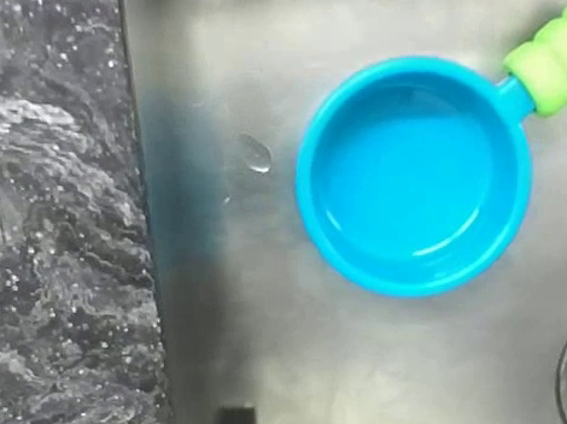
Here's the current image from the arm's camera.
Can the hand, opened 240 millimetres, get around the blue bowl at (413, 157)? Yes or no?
yes

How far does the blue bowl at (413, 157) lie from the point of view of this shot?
Roughly 471 millimetres from the viewpoint.

